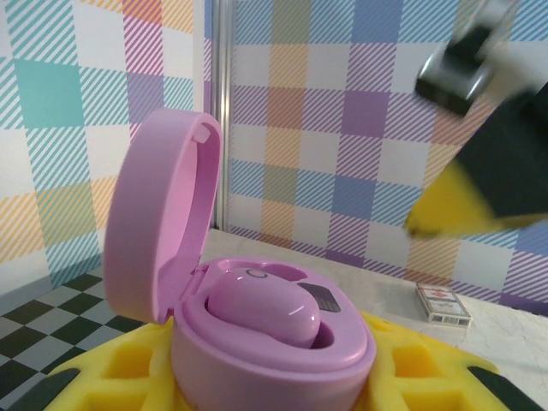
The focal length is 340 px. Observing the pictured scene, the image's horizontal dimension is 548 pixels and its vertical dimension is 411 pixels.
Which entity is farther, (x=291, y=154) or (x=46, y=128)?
(x=291, y=154)

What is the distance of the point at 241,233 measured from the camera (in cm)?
88.5

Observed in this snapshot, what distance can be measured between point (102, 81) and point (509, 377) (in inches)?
28.03

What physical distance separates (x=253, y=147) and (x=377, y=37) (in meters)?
0.35

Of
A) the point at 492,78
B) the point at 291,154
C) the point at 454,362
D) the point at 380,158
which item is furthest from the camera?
the point at 291,154

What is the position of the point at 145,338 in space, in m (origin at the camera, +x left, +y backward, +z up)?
(0.025, -0.069, -0.027)

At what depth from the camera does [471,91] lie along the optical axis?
0.21m

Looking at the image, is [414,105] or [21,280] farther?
[414,105]

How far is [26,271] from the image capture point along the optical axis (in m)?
0.48

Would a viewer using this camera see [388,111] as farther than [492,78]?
Yes

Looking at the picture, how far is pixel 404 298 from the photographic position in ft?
1.87

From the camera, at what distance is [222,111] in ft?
2.60

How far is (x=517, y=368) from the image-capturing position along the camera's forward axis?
16.80 inches

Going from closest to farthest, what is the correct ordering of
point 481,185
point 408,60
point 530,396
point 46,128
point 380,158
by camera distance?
point 481,185
point 530,396
point 46,128
point 408,60
point 380,158

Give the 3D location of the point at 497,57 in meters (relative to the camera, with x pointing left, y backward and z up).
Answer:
(-0.137, -0.200, 0.090)

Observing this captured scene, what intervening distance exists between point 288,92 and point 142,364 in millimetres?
730

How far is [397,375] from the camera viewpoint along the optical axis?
2.65 inches

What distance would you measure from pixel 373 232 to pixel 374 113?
0.25 metres

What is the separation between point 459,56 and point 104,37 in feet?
1.72

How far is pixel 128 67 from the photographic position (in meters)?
0.57

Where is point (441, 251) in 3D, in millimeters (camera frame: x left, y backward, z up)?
(-345, -669, -89)

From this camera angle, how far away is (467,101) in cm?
22.1

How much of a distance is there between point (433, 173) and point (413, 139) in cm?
7.7
